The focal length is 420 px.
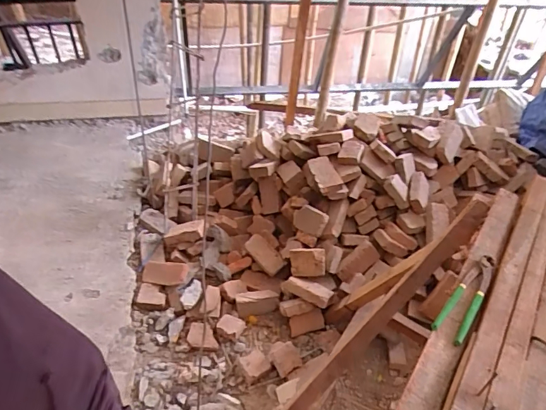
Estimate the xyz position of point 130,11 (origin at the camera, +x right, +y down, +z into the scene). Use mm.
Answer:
(-680, -928, 2060)

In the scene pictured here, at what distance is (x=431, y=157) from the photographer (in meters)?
1.818

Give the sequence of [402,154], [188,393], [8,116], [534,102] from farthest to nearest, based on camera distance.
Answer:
[8,116], [534,102], [402,154], [188,393]

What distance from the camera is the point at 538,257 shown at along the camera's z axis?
0.795m

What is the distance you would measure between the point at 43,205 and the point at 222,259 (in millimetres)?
896

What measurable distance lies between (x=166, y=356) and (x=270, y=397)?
15.59 inches

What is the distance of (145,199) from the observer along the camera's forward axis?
209.0 centimetres

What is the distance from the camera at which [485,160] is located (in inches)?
71.86

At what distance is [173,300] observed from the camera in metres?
1.649

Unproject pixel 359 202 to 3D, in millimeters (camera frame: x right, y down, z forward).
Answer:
(368, -9, 1761)

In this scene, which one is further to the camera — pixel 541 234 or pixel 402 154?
pixel 402 154

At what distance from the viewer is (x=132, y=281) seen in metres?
1.708

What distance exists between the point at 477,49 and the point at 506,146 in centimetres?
85.1

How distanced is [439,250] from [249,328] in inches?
34.73

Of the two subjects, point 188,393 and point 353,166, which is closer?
point 188,393

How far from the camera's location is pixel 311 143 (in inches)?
73.89

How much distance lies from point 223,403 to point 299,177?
0.911m

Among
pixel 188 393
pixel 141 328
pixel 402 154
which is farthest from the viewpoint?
pixel 402 154

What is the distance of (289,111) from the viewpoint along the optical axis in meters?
2.882

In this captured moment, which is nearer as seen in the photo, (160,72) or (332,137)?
(332,137)

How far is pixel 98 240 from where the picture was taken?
1853 mm

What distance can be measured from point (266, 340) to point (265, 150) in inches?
31.89

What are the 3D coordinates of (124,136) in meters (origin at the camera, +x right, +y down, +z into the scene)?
(-0.835, -0.383, 2.423)
